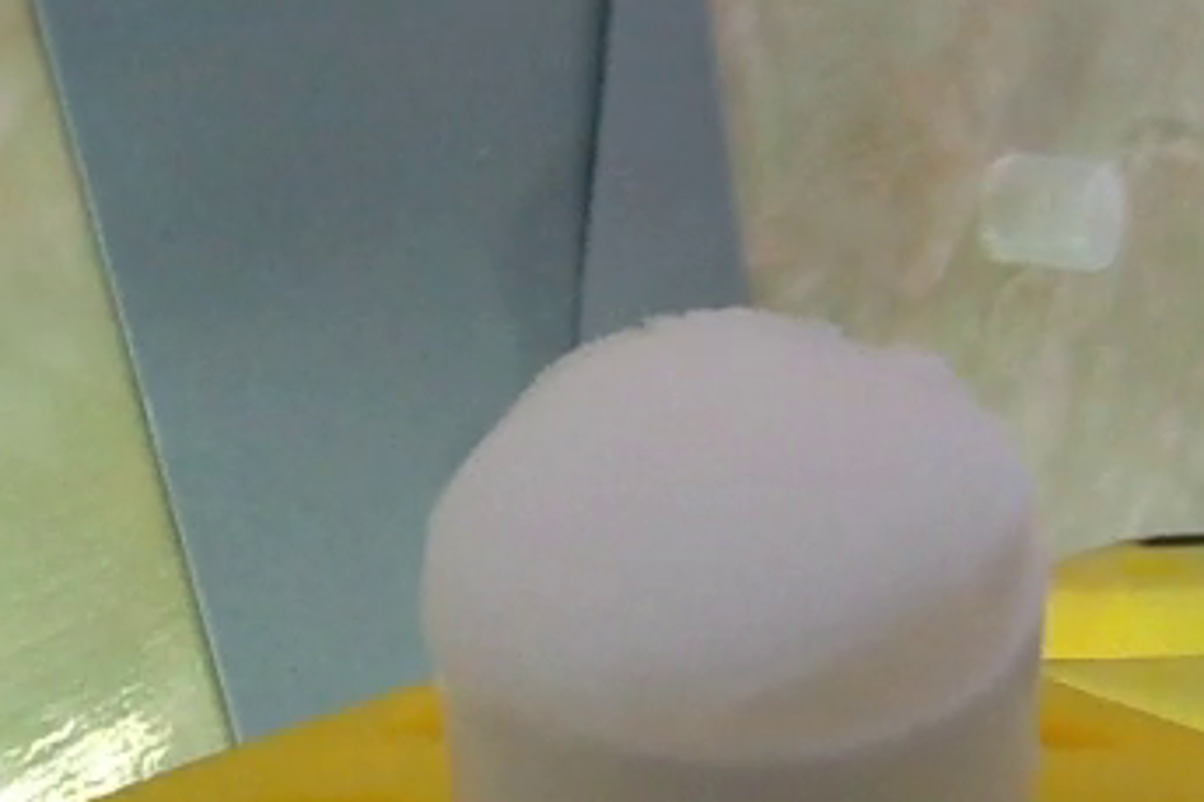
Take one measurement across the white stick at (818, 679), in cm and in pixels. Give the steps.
Real span: about 2.2 cm
Opposite edges: (439, 679), (1034, 679)
Apparent span = 1034 - 439 = 595 px
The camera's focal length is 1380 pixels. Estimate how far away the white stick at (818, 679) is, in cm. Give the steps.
Depth = focal length * real span / apparent span = 1380 * 2.2 / 595 = 5.1 cm
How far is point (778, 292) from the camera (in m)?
0.258
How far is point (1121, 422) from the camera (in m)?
0.391
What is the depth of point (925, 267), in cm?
29.9
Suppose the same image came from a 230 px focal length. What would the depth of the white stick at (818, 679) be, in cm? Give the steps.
Depth = focal length * real span / apparent span = 230 * 2.2 / 595 = 0.9 cm
